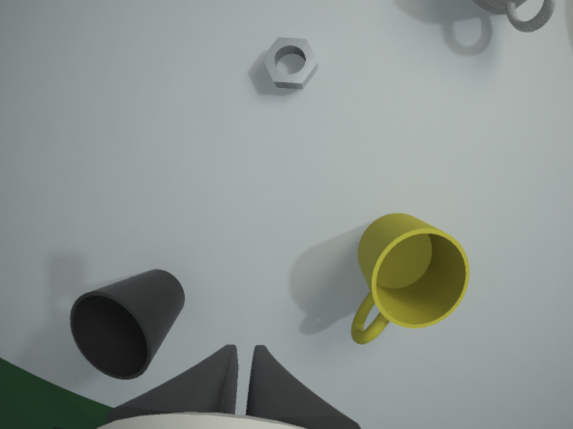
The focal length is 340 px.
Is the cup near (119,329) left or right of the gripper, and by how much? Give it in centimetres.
Approximately 12.9 centimetres to the left.

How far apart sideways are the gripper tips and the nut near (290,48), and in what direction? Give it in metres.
I'd say 0.022 metres to the right.

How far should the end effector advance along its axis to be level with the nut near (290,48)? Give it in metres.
It's 0.194 metres.

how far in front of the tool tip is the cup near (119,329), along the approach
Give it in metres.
Around 0.142 metres forward.

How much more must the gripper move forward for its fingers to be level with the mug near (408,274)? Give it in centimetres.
Close to 16.4 centimetres.

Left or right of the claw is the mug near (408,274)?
right

